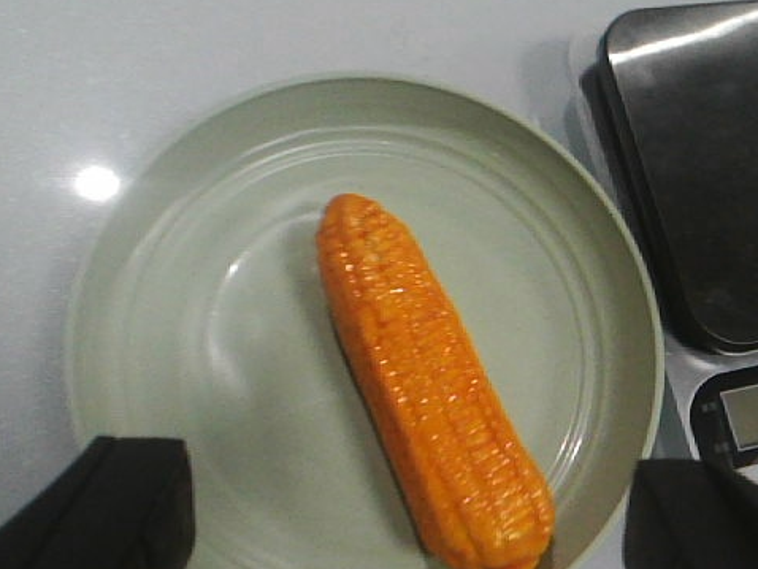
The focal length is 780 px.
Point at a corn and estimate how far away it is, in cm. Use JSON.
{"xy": [476, 493], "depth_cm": 23.0}
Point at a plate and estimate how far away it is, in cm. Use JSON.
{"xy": [202, 343], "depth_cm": 26.5}
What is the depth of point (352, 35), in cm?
32.7
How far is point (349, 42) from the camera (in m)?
0.325
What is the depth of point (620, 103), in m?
0.291
